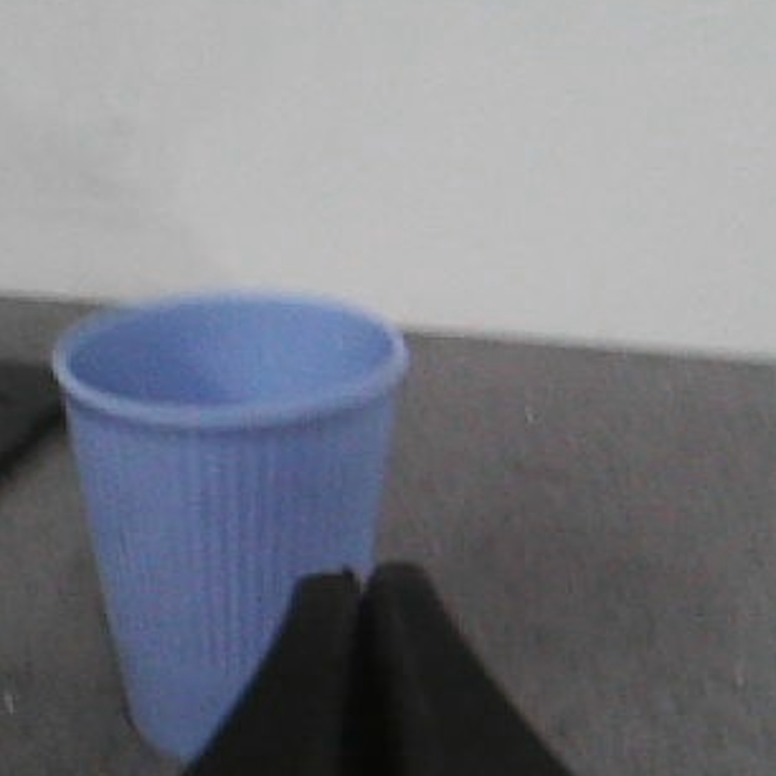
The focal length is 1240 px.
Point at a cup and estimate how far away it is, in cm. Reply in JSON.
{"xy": [191, 452], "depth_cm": 25.0}
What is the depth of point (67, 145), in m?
0.60
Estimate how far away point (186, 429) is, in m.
0.25
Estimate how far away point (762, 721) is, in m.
0.33
